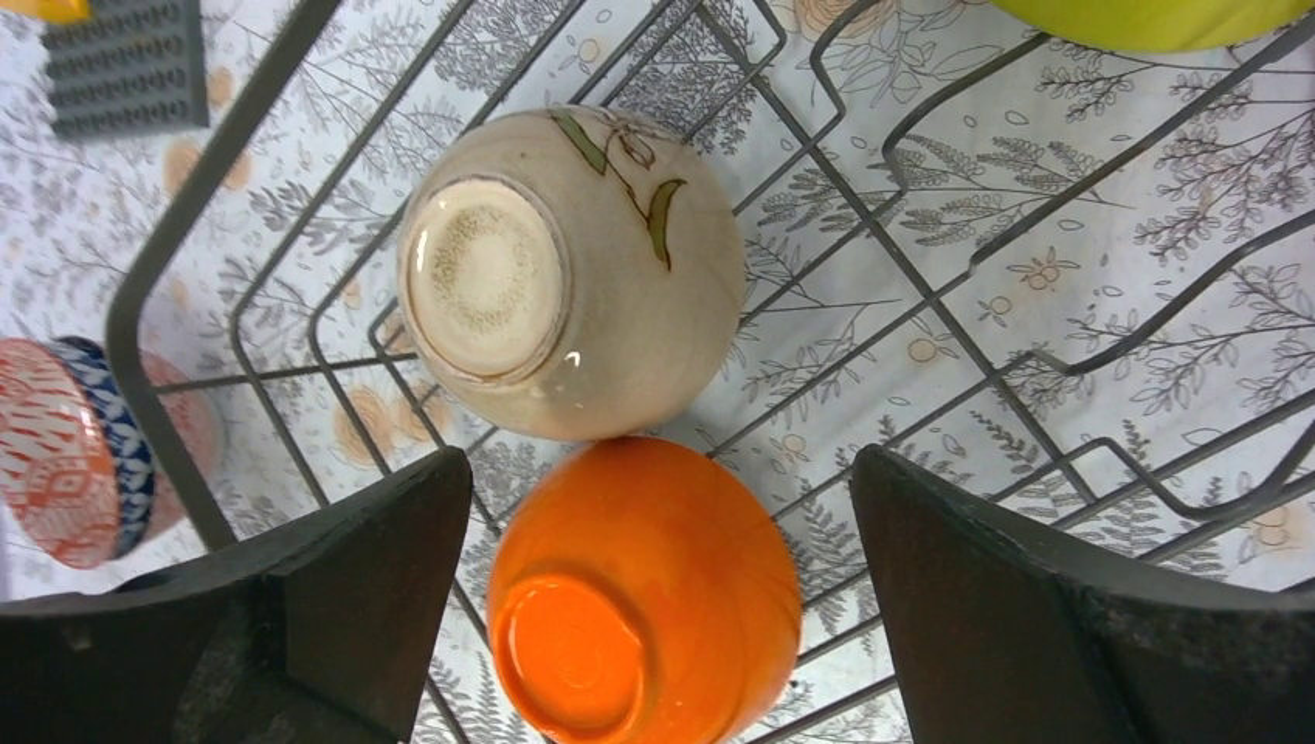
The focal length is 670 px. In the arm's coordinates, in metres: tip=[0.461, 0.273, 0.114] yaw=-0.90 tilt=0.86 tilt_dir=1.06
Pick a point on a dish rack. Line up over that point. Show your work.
Dish rack: at (171, 231)
Where the gripper would land: (784, 402)
Error right in the picture ≈ -0.162 m
Error up in the picture ≈ 0.061 m
Picture right, in the arm's axes = (cos(yaw), sin(yaw)) = (cos(-0.90), sin(-0.90)) = (0.622, -0.783)
Picture up, in the arm's axes = (-sin(yaw), cos(yaw)) = (0.783, 0.622)
Move = error right × picture right + error up × picture up = -0.162 × (0.622, -0.783) + 0.061 × (0.783, 0.622) = (-0.053, 0.165) m
New position = tip + move = (0.461, 0.273) + (-0.053, 0.165) = (0.408, 0.438) m
Distance to move = √((-0.053)² + 0.165²) = 0.173 m
Lined up before moving (within 0.02 m)? 0.173 ≥ 0.02, so no
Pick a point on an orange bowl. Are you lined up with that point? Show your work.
Orange bowl: at (641, 582)
Where the gripper would land: (784, 402)
Error right in the picture ≈ -0.024 m
Error up in the picture ≈ -0.045 m
Picture right, in the arm's axes = (cos(yaw), sin(yaw)) = (cos(-0.90), sin(-0.90)) = (0.622, -0.783)
Picture up, in the arm's axes = (-sin(yaw), cos(yaw)) = (0.783, 0.622)
Move = error right × picture right + error up × picture up = -0.024 × (0.622, -0.783) + (-0.045) × (0.783, 0.622) = (-0.050, -0.009) m
New position = tip + move = (0.461, 0.273) + (-0.050, -0.009) = (0.411, 0.264) m
Distance to move = √((-0.050)² + (-0.009)²) = 0.051 m
Lined up (within 0.02 m)? 0.051 ≥ 0.02, so no
